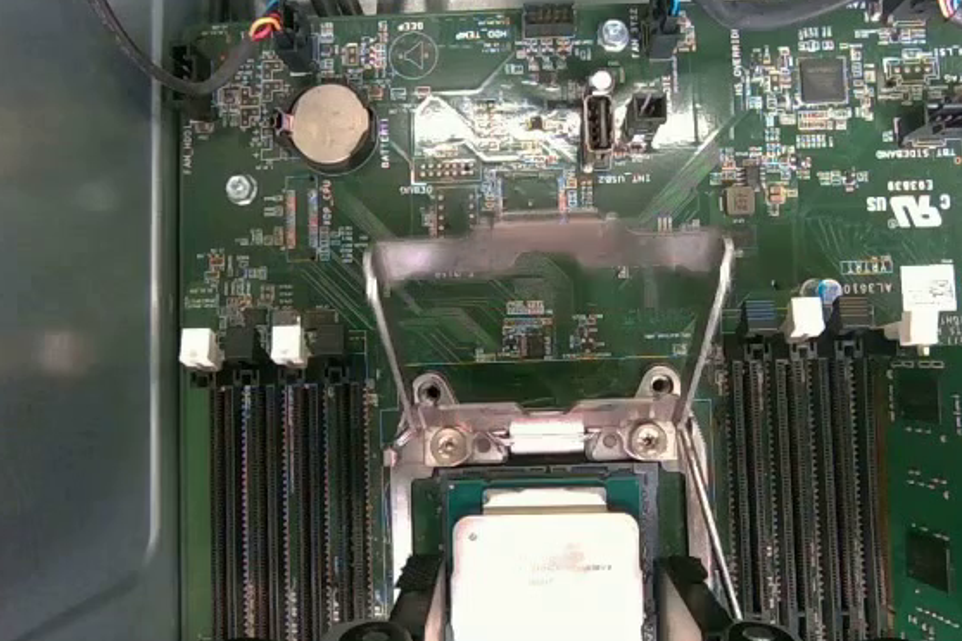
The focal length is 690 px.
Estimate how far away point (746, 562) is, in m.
0.161
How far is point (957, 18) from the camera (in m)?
0.153
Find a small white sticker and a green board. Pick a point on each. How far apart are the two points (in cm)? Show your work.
Small white sticker: pixel (926, 282), depth ≈ 16.6 cm
Green board: pixel (843, 203), depth ≈ 16.8 cm
Offset across the image ≈ 2.8 cm
Depth offset = 16.8 − 16.6 = 0.2 cm
Straight-line distance = √(offset across the image² + depth offset²) = √(2.8² + 0.2²) = 2.8 cm
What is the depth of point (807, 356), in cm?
16.0
